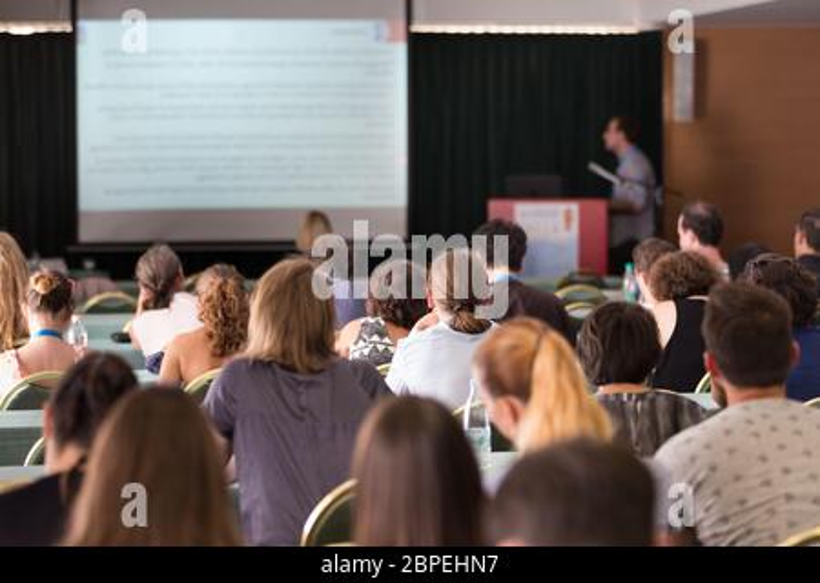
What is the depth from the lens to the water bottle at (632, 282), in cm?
1332.6
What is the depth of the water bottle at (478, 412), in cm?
638.2
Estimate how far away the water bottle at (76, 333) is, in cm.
932.4
